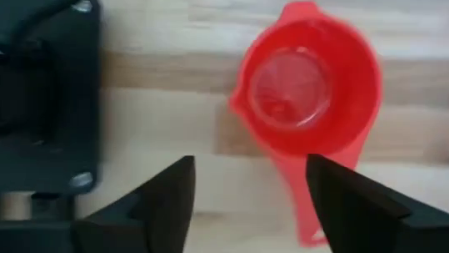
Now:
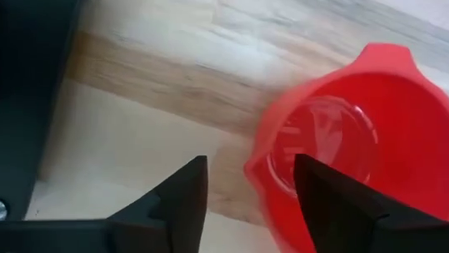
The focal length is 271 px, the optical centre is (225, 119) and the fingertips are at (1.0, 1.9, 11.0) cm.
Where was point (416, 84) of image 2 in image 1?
[324, 23]
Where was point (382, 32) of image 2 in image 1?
out of view
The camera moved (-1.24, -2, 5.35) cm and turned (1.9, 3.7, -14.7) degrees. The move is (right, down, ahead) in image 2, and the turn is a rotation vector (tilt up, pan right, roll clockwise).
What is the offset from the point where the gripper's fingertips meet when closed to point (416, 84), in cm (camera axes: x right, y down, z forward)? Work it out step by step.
Match in image 1: (324, 23)
Lens distortion: small
Corrected for the turn = (324, 23) rotated by (-1.9, -3.7, 14.7) degrees = (323, 60)
Disparity in x = 323 - 416 = -93 px
Pixels from centre = 323 - 225 = 98 px
Depth = (focal length * move right - pixels from centre * move ahead) / disparity = (271 * (-1.24) - 98 * 5.35) / (-93) = (-336.04 - 524.3) / (-93) = -860.34 / (-93) = 9.3 cm
Right of the camera = (x - centre x) * depth / focal length = (416 - 225) * 9.3 / 271 = 6.6 cm
Down from the camera = (y - centre y) * depth / focal length = (84 - 119) * 9.3 / 271 = -1.2 cm
From the fingertips = (right, down, depth) - fingertips = (6.6, -1.2, 9.3) - (1.0, 1.9, 11.0) = (5.6, -3.1, -1.7) cm
Between the fingers? no
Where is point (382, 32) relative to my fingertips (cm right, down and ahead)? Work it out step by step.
Match in image 1: out of view, so can't triangulate
Depth ~ 13.4 cm
Right of the camera ~ 7.9 cm
Down from the camera ~ -4.4 cm
From the fingertips = (right, down, depth) - fingertips = (7.9, -4.4, 13.4) - (1.0, 1.9, 11.0) = (6.9, -6.3, 2.4) cm
Between the fingers? no
